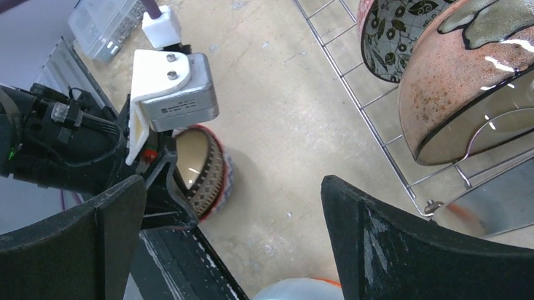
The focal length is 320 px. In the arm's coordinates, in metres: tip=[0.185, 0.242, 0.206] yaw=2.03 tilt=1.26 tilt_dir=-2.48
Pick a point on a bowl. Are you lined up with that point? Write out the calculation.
Bowl: at (470, 84)
Spot straight below the gripper: (344, 214)
Error right in the picture ≈ 0.101 m
Error up in the picture ≈ 0.039 m
Picture right, in the arm's axes = (cos(yaw), sin(yaw)) = (cos(2.03), sin(2.03)) = (-0.443, 0.896)
Picture up, in the arm's axes = (-sin(yaw), cos(yaw)) = (-0.896, -0.443)
Move = error right * picture right + error up * picture up = 0.101 * (-0.443, 0.896) + 0.039 * (-0.896, -0.443) = (-0.080, 0.073) m
Target = tip + move = (0.185, 0.242) + (-0.080, 0.073) = (0.105, 0.315) m
Distance to move = sqrt((-0.080)^2 + 0.073^2) = 0.108 m
Lined up (within 0.02 m)? 0.108 >= 0.02, so no
